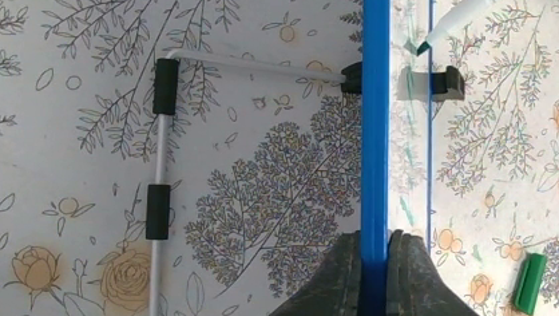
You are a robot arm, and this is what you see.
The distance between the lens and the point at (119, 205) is 0.286 metres.
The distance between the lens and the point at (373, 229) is 0.118 metres.
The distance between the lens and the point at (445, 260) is 0.349 metres.
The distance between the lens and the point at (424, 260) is 0.118 metres.
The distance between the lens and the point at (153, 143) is 0.292 metres.
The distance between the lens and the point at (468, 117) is 0.357 metres.
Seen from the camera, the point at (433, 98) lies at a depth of 0.337 metres.
